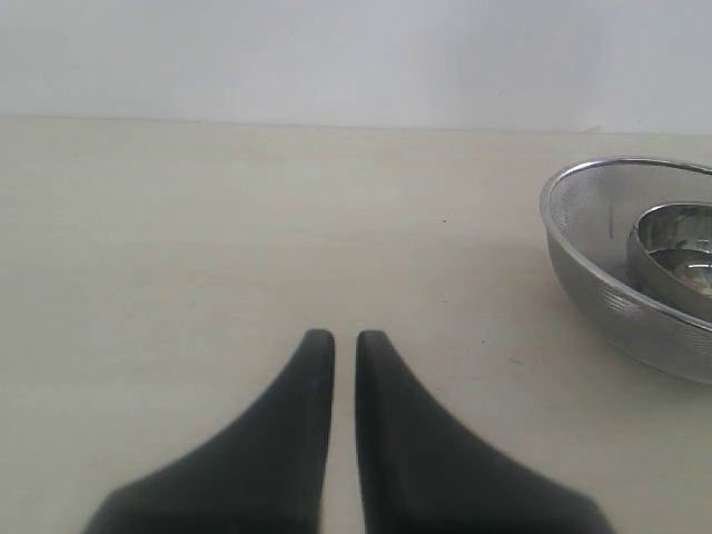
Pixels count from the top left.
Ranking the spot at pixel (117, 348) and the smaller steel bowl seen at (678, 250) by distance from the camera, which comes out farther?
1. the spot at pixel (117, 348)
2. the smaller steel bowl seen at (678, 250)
2. the smaller steel bowl seen at (678, 250)
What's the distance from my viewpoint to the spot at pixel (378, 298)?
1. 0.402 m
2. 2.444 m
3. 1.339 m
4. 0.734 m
1. 0.402 m
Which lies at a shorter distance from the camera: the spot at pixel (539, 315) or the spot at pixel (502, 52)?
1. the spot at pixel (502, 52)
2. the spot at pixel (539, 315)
2. the spot at pixel (539, 315)
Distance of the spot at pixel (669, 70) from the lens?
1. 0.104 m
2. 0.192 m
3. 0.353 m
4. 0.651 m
4. 0.651 m
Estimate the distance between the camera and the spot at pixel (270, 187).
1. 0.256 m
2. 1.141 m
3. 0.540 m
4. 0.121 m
3. 0.540 m
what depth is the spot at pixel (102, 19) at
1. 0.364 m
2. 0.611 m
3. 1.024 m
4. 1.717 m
2. 0.611 m
